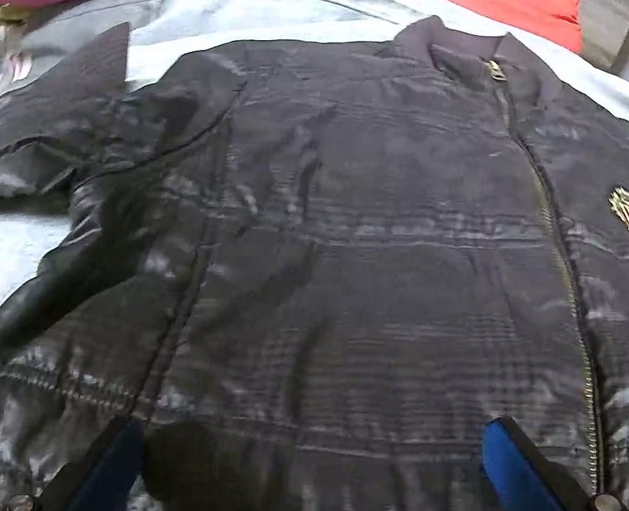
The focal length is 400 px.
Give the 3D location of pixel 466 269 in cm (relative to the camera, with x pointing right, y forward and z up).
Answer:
(6.5, 16.2, -0.5)

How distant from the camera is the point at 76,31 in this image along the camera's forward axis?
41.9 cm

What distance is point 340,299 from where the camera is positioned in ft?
0.490

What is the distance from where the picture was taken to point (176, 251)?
0.511 feet

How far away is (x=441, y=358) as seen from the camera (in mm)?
132

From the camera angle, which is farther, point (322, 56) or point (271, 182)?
point (322, 56)

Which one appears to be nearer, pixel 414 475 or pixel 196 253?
pixel 414 475

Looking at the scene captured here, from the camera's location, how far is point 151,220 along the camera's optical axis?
0.161 m

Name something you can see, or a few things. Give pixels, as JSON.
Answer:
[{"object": "dark quilted jacket", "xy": [377, 262]}]

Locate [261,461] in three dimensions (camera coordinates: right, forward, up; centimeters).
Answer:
(-1.6, 10.6, -6.1)

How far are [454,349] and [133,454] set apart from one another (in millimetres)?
112

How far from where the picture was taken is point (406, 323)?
0.143m

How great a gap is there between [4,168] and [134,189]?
0.068m

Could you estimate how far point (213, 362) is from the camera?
127 millimetres

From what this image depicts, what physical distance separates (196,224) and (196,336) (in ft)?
0.176

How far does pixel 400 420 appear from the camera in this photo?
0.384 ft

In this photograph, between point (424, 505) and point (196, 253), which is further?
point (196, 253)

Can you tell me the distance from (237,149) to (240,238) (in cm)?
6.1
